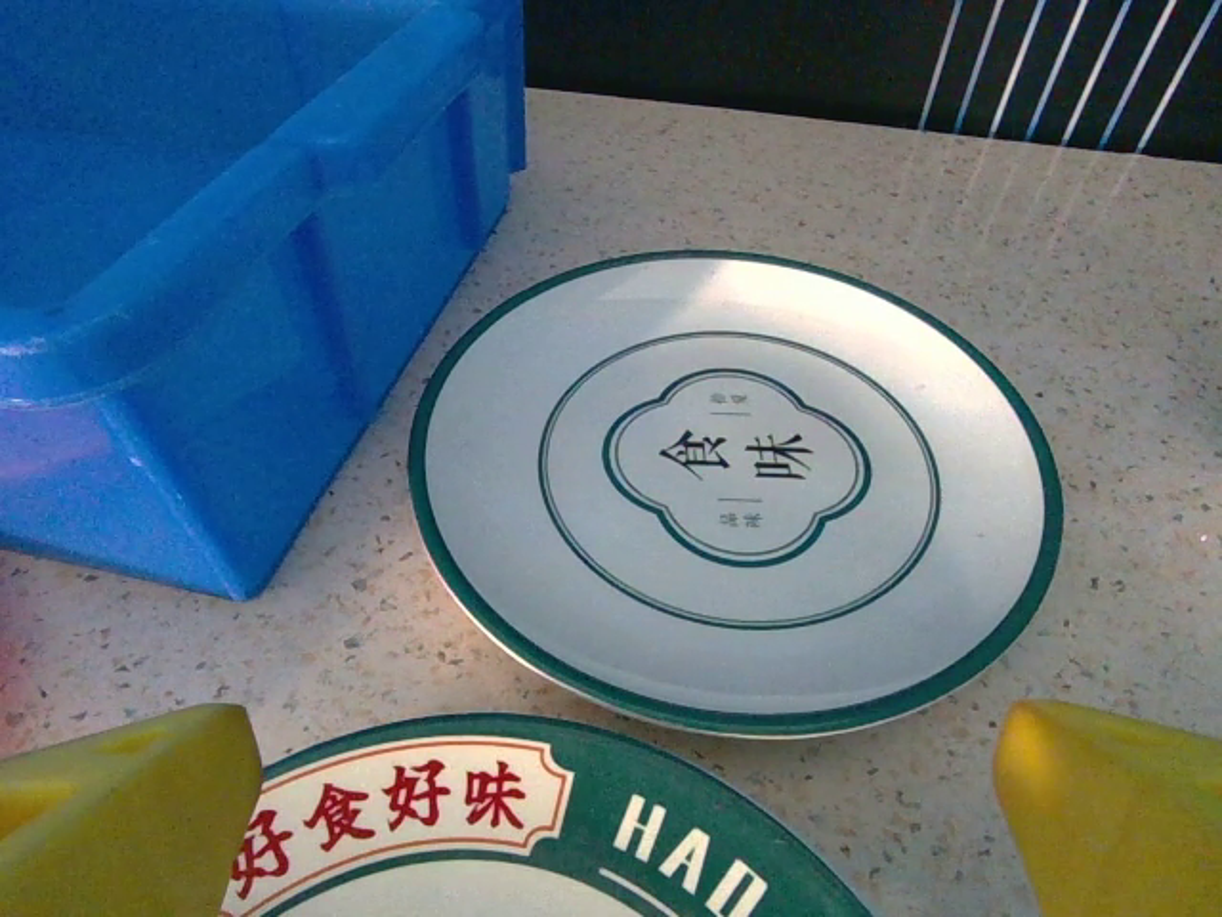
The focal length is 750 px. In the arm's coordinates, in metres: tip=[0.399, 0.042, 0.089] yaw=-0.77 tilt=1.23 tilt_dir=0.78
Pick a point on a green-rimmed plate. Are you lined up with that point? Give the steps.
Green-rimmed plate: pixel (732, 491)
Spot straight below the gripper: (613, 895)
Offset right in the picture ≈ 0.035 m
Offset up in the picture ≈ 0.106 m
Picture right, in the arm's axes = (cos(yaw), sin(yaw)) = (cos(-0.77), sin(-0.77)) = (0.718, -0.696)
Picture up, in the arm's axes = (-sin(yaw), cos(yaw)) = (0.696, 0.718)
Move = offset right * picture right + offset up * picture up = 0.035 * (0.718, -0.696) + 0.106 * (0.696, 0.718) = (0.099, 0.052) m
Target = tip + move = (0.399, 0.042) + (0.099, 0.052) = (0.498, 0.094) m
Length of the move = sqrt(0.099^2 + 0.052^2) = 0.112 m
Lined up (within 0.02 m)? 0.112 >= 0.02, so no
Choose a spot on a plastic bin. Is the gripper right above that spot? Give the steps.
Plastic bin: pixel (252, 190)
Spot straight below the gripper: (613, 895)
Offset right in the picture ≈ -0.073 m
Offset up in the picture ≈ 0.103 m
Picture right, in the arm's axes = (cos(yaw), sin(yaw)) = (cos(-0.77), sin(-0.77)) = (0.718, -0.696)
Picture up, in the arm's axes = (-sin(yaw), cos(yaw)) = (0.696, 0.718)
Move = offset right * picture right + offset up * picture up = -0.073 * (0.718, -0.696) + 0.103 * (0.696, 0.718) = (0.019, 0.125) m
Target = tip + move = (0.399, 0.042) + (0.019, 0.125) = (0.418, 0.167) m
Length of the move = sqrt(0.019^2 + 0.125^2) = 0.126 m
Lined up (within 0.02 m)? 0.126 >= 0.02, so no
